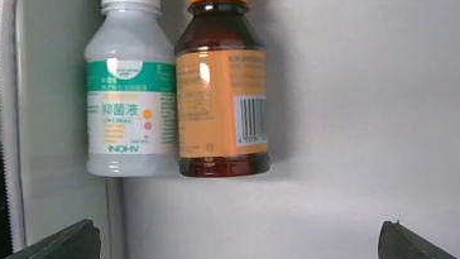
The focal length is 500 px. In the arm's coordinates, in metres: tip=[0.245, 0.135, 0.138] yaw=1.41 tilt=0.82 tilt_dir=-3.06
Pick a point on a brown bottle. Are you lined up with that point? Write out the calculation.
Brown bottle: pixel (219, 62)
Spot straight below the gripper: (304, 186)
Offset right in the image ≈ -0.032 m
Offset up in the image ≈ 0.060 m
Image right, in the arm's axes = (cos(yaw), sin(yaw)) = (cos(1.41), sin(1.41)) = (0.160, 0.987)
Image up, in the arm's axes = (-sin(yaw), cos(yaw)) = (-0.987, 0.160)
Move = offset right × image right + offset up × image up = -0.032 × (0.160, 0.987) + 0.060 × (-0.987, 0.160) = (-0.064, -0.022) m
New position = tip + move = (0.245, 0.135) + (-0.064, -0.022) = (0.181, 0.113) m
Length of the move = √((-0.064)² + (-0.022)²) = 0.068 m
Lined up (within 0.02 m)? 0.068 ≥ 0.02, so no
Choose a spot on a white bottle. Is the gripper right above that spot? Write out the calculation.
White bottle: pixel (129, 53)
Spot straight below the gripper: (304, 186)
Offset right in the image ≈ -0.076 m
Offset up in the image ≈ 0.066 m
Image right, in the arm's axes = (cos(yaw), sin(yaw)) = (cos(1.41), sin(1.41)) = (0.160, 0.987)
Image up, in the arm's axes = (-sin(yaw), cos(yaw)) = (-0.987, 0.160)
Move = offset right × image right + offset up × image up = -0.076 × (0.160, 0.987) + 0.066 × (-0.987, 0.160) = (-0.077, -0.064) m
New position = tip + move = (0.245, 0.135) + (-0.077, -0.064) = (0.168, 0.071) m
Length of the move = √((-0.077)² + (-0.064)²) = 0.100 m
Lined up (within 0.02 m)? 0.100 ≥ 0.02, so no
